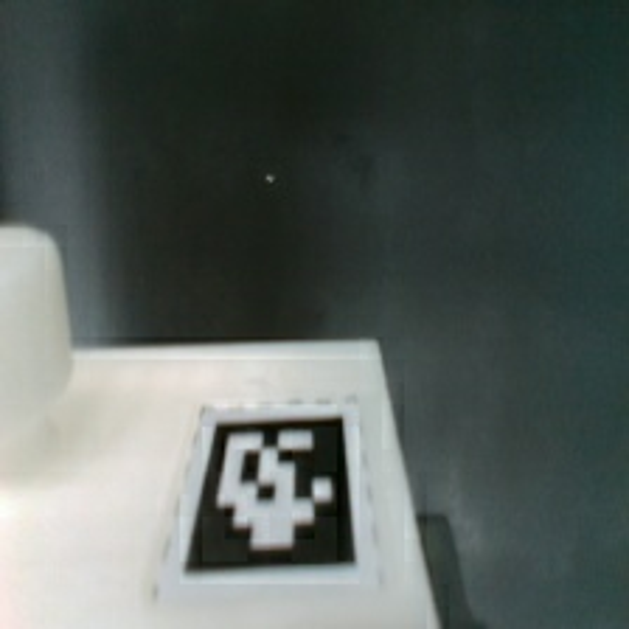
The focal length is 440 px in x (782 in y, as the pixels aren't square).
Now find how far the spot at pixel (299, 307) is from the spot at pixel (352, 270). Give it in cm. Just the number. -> 1.8
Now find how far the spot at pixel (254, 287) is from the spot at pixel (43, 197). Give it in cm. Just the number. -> 6.5
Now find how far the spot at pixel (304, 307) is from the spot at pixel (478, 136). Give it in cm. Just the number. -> 6.0
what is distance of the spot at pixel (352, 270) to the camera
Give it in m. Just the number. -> 0.139
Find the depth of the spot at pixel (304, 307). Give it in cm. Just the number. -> 14.1
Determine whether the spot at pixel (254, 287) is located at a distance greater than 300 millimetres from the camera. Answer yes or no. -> no
